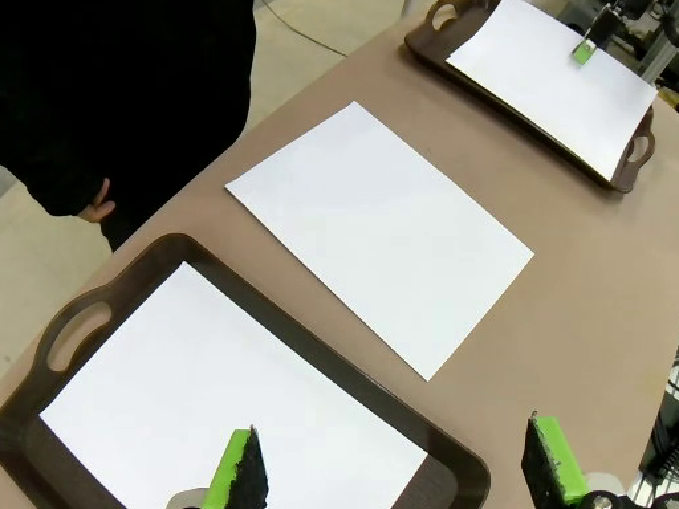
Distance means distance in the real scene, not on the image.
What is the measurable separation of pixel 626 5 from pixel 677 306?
0.460 meters

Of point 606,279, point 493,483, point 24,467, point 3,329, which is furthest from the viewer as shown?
point 3,329

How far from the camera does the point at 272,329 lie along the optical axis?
43.8 cm

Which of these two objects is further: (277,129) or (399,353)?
(277,129)

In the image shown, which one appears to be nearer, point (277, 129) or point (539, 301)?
point (539, 301)

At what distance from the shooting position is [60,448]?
14.00 inches

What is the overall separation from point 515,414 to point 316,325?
0.220 m

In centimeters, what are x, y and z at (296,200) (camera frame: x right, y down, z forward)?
(-4.6, -5.8, 51.2)

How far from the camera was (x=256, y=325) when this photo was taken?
0.439 meters

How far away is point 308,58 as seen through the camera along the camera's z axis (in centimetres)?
189.5

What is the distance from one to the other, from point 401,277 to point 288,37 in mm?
1769

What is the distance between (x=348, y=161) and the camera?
549 millimetres

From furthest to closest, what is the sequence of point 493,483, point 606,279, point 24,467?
point 606,279 → point 493,483 → point 24,467

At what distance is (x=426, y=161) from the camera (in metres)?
0.569

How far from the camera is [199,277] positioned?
45.1cm

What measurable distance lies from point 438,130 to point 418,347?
29.2 centimetres

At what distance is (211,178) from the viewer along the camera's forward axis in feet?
1.671

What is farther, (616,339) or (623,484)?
(616,339)

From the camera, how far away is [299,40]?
6.380 ft

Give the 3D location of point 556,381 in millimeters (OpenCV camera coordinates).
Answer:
(233, 134, 467)

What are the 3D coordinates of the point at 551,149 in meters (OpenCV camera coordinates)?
(0.295, -0.152, 0.621)

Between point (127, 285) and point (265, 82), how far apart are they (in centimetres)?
153.8

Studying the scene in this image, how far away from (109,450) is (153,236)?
21.3 cm
